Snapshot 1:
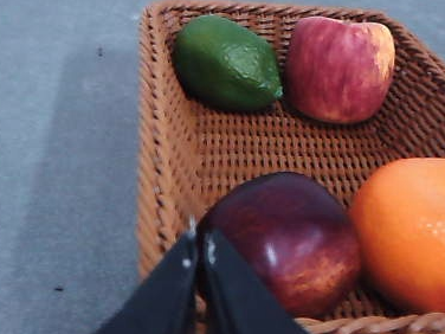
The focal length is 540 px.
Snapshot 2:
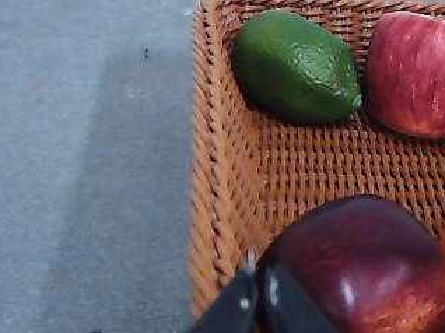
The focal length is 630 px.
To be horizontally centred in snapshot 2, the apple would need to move left.
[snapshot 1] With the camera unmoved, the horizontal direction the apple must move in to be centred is left.
